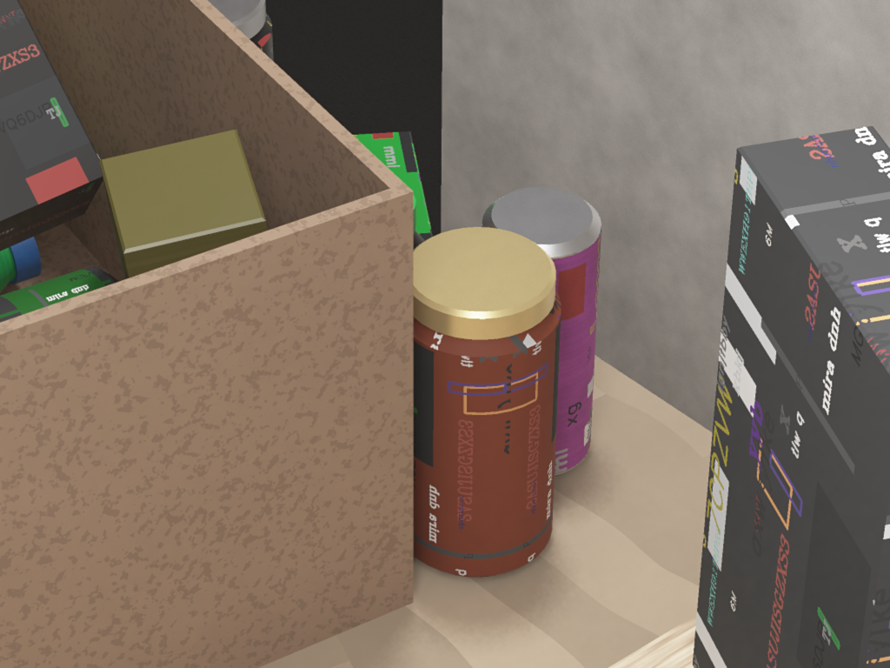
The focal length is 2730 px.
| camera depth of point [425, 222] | 132.0 centimetres |
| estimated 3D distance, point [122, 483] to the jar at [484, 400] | 16.7 centimetres |
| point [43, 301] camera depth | 112.0 centimetres |
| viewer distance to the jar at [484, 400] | 115.3 centimetres |
